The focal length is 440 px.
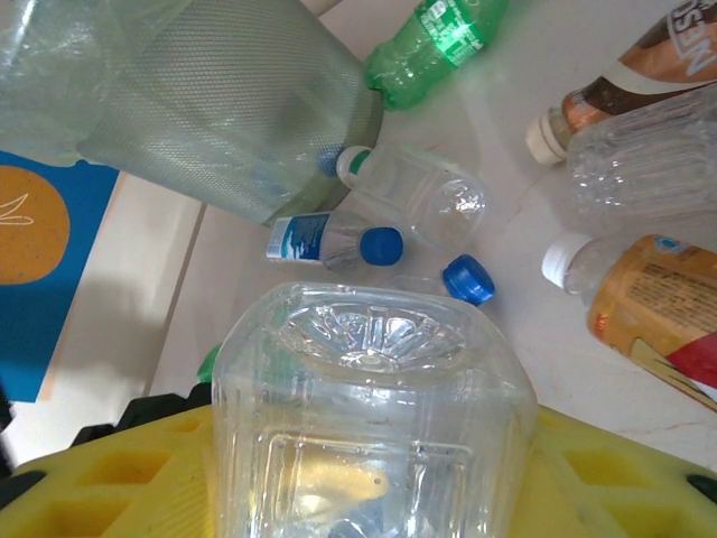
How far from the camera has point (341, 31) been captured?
22.89 inches

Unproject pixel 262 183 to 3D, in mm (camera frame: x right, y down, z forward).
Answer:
(-87, -79, 407)

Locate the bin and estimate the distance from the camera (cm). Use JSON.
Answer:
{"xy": [213, 101], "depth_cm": 32.9}

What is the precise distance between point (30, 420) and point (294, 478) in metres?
0.720

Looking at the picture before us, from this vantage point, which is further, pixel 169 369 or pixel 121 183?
pixel 121 183

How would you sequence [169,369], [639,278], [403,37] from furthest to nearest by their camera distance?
[169,369] → [403,37] → [639,278]

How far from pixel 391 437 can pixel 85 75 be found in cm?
31.3

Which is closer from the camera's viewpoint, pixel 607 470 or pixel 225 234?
pixel 607 470

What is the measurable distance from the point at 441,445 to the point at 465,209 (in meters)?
0.241

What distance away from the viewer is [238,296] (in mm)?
552

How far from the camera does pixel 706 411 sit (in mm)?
199

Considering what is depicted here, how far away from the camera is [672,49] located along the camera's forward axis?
20.8 centimetres

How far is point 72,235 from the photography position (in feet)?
2.116

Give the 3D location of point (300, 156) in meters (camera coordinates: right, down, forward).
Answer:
(-0.050, -0.102, 0.398)

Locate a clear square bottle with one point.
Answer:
(370, 393)

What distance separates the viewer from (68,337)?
25.26 inches

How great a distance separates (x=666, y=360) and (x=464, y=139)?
0.237m

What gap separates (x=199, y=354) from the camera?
57.9 centimetres

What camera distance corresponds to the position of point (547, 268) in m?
0.235
